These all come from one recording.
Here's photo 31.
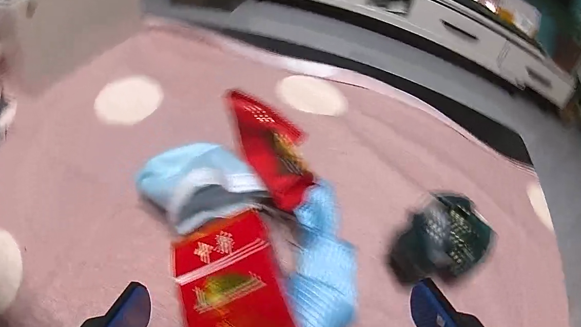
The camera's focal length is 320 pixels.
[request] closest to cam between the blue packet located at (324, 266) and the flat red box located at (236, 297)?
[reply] The flat red box.
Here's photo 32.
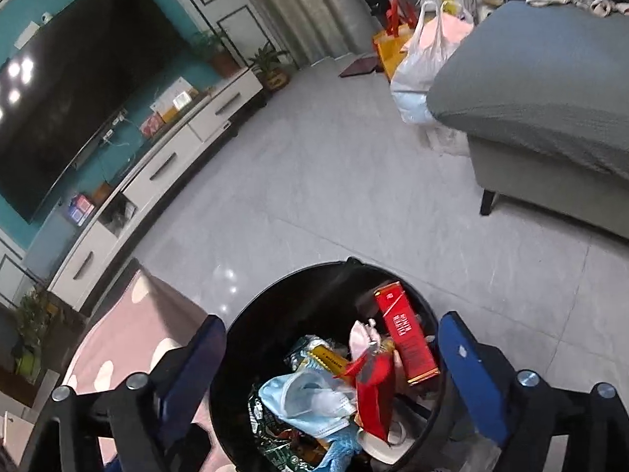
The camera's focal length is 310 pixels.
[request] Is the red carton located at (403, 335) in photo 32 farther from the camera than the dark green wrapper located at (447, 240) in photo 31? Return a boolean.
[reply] True
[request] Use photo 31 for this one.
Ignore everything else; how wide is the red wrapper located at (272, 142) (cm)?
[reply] ~3.9 cm.
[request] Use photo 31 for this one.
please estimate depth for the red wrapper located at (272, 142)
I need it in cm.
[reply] ~19.4 cm.
